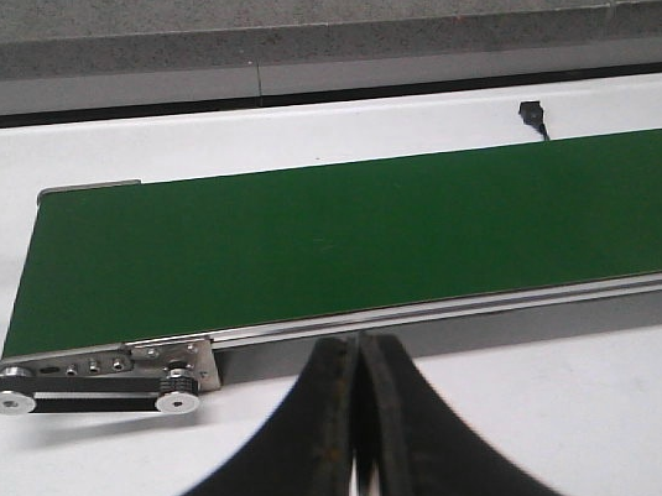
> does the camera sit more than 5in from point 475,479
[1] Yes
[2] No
[2]
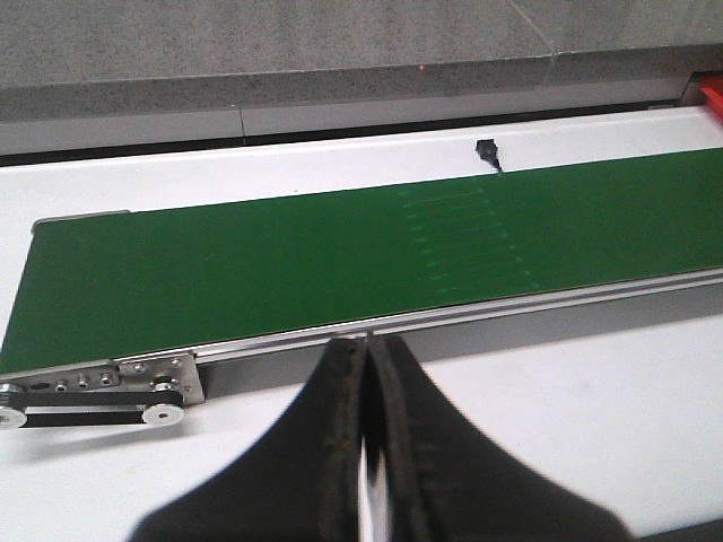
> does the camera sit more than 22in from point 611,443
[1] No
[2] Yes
[1]
